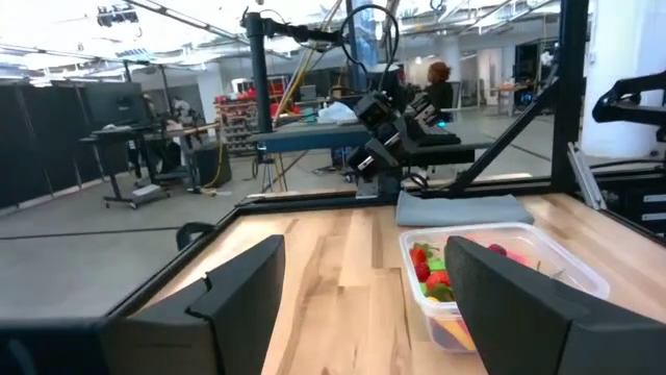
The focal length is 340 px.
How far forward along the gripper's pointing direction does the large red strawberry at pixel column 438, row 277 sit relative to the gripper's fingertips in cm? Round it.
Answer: About 23 centimeters.
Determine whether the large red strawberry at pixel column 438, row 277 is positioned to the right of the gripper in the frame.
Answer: Yep.
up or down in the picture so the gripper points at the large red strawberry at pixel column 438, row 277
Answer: Down.
